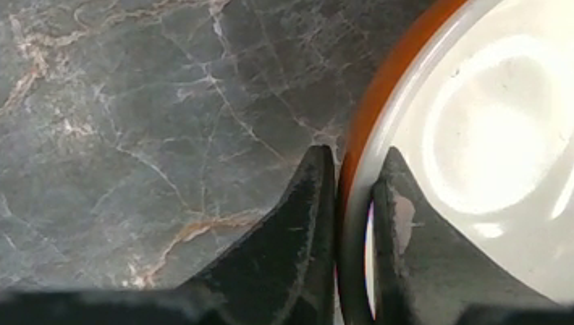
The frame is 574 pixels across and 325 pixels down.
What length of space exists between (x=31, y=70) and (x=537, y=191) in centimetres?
13.8

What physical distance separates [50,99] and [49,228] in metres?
0.037

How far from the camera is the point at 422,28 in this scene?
0.394ft

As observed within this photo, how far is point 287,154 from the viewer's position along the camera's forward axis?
20.6 centimetres

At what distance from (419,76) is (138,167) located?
0.110 metres

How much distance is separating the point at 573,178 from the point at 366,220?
93 mm

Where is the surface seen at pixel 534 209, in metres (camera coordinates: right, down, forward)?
(0.066, 0.013, 0.183)

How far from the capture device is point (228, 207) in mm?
208

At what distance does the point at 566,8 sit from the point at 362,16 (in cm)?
6.0

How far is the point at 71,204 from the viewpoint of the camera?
0.203 m

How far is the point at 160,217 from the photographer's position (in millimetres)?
207

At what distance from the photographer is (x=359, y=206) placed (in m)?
0.113

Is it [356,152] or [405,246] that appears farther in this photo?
[356,152]

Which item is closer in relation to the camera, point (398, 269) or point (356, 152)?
point (398, 269)

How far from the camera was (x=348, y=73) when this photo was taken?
0.200 metres

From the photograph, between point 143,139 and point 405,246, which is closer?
point 405,246

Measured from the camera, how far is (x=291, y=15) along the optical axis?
7.63 inches

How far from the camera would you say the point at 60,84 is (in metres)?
0.193

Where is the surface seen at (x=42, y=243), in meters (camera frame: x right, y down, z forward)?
(-0.067, 0.022, 0.206)

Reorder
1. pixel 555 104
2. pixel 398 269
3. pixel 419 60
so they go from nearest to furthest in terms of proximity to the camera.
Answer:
pixel 398 269, pixel 419 60, pixel 555 104

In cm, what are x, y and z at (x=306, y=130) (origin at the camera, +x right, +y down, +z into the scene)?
(0.6, -1.0, 20.4)

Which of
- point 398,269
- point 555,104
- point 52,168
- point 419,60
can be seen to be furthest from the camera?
point 52,168

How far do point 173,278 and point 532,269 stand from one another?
102 millimetres
